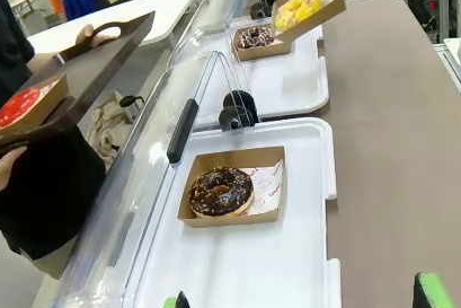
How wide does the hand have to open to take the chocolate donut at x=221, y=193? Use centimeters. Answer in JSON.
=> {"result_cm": 9.1}
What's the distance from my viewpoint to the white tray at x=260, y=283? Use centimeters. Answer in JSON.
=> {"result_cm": 47.7}
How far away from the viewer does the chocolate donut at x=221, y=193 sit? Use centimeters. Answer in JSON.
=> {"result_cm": 56.7}
